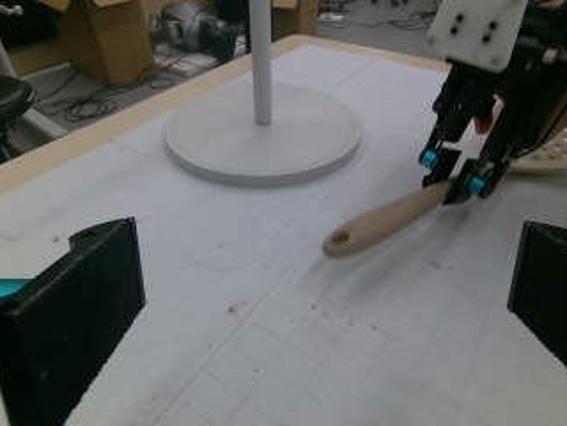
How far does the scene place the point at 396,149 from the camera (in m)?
0.393

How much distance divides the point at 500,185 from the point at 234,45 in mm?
2275

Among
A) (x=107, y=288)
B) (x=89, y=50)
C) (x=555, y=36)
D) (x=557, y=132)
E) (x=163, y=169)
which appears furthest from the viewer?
(x=89, y=50)

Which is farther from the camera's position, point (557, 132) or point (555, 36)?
point (557, 132)

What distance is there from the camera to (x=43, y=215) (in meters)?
0.315

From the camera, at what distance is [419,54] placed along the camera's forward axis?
8.140ft

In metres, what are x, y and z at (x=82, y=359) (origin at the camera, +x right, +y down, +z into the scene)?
(-0.037, 0.027, 0.071)

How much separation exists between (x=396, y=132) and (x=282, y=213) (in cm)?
18.8

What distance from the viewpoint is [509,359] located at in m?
0.218

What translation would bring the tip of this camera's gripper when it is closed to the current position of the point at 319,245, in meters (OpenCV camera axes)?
(0.016, 0.017, 0.175)

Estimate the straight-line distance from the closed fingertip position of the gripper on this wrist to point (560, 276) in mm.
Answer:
59

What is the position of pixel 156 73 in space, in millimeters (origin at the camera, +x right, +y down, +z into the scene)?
(-721, -793, 2192)

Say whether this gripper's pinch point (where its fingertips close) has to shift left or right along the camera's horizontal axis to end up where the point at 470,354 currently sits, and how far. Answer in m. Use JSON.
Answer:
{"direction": "right", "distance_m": 0.098}

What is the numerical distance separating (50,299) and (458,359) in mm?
220

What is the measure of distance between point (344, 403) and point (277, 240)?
127mm

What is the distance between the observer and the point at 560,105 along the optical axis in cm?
25.4

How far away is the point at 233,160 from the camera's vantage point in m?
0.355

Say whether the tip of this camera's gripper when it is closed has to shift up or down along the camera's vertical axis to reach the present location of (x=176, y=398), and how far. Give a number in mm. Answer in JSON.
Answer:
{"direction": "down", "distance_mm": 90}

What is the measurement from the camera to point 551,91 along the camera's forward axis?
0.784 ft

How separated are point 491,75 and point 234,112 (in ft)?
0.859

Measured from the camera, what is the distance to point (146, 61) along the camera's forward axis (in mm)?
2117

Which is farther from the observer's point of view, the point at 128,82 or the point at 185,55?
the point at 185,55

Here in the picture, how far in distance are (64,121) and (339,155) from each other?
180.1 centimetres

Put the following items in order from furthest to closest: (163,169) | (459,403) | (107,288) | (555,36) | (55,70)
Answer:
1. (55,70)
2. (163,169)
3. (555,36)
4. (459,403)
5. (107,288)

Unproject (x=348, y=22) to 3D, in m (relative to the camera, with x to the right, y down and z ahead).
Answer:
(0.518, -1.525, 3.062)

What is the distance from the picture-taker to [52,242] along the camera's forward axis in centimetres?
29.1

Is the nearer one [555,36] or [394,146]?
[555,36]
